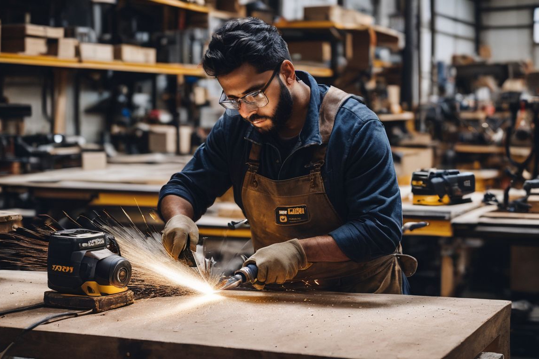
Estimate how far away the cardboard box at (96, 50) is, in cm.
518.0
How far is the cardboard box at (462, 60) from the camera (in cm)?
1061.7
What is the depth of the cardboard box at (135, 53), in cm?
556.6
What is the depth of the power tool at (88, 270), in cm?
189.3
